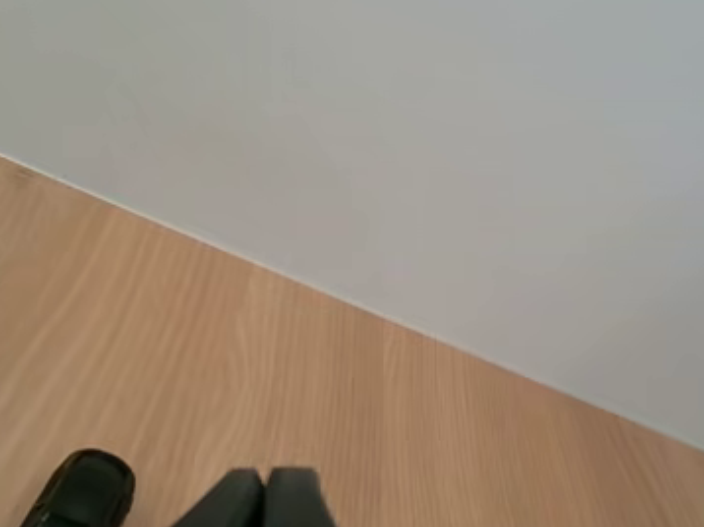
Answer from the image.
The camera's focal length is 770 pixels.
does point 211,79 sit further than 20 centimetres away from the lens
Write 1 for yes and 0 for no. 1
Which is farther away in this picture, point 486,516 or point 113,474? point 486,516
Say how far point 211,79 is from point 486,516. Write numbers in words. twenty-five centimetres
